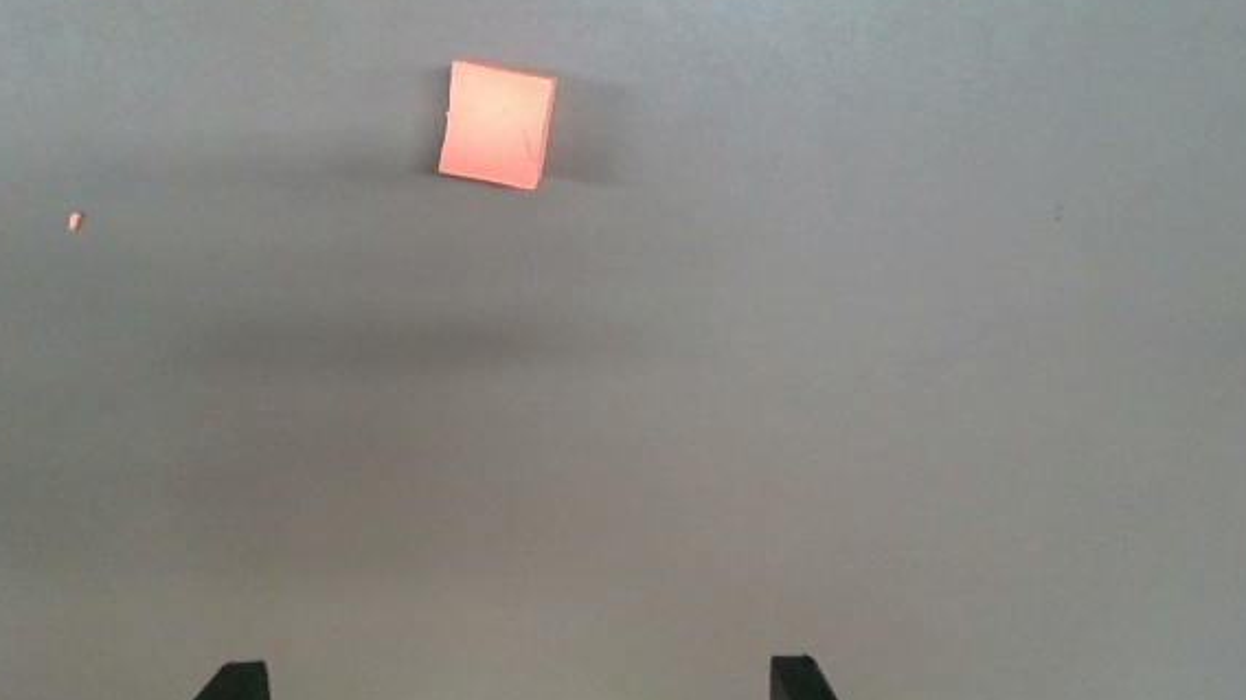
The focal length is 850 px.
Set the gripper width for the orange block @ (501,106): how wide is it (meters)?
It measures about 0.056 m.
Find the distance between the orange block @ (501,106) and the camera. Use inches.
Estimated at 18.9 in.
